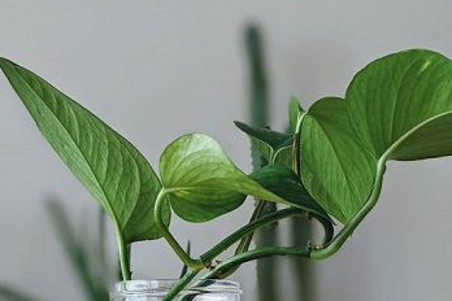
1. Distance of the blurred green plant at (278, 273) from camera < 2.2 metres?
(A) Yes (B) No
A
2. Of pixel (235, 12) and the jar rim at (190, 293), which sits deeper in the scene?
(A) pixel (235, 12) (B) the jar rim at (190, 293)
A
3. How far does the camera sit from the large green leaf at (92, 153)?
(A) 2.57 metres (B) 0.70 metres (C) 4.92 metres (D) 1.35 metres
B
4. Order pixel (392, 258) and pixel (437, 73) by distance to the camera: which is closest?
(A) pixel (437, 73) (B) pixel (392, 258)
A
